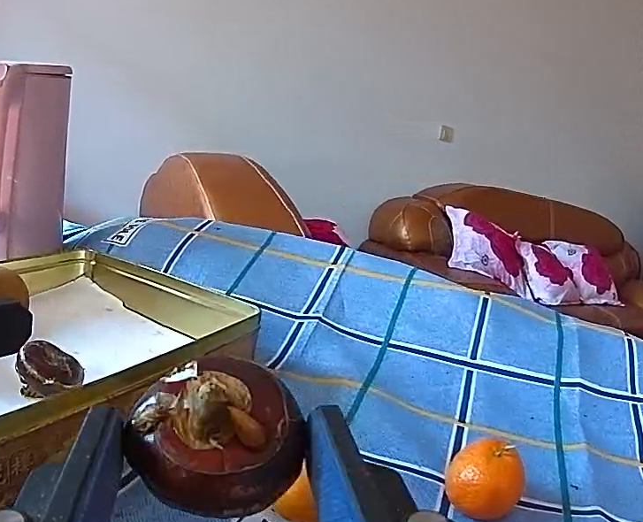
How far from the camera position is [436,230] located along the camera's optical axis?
265.9 cm

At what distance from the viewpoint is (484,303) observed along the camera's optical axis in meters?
0.483

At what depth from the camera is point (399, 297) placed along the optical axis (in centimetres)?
50.1

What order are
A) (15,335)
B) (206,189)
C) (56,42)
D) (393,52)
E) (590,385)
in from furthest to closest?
(393,52) > (56,42) > (206,189) > (590,385) > (15,335)

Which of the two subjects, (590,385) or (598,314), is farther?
(598,314)

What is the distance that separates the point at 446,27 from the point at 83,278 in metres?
2.915

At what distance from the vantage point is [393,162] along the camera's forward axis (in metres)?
2.944

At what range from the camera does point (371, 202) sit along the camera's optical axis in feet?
9.689

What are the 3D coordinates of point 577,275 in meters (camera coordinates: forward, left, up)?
(2.727, -1.409, -0.067)

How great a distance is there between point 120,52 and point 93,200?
73.8 centimetres

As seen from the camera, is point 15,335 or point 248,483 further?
point 15,335

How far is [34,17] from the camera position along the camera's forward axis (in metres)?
2.120

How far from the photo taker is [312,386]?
15.48 inches

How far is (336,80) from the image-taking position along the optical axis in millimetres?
2725

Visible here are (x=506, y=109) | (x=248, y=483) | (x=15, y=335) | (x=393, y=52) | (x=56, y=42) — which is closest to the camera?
(x=248, y=483)

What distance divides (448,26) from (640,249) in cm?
233.2

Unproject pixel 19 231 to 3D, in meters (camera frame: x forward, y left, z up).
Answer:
(0.499, 0.309, 0.033)

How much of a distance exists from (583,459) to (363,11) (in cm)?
275.5

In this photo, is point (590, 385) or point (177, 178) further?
point (177, 178)

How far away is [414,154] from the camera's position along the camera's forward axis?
2978mm

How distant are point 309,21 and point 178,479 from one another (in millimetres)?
2795

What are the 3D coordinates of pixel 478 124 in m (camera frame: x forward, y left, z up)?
(3.070, -0.950, 0.798)

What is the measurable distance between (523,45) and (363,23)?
110.9cm
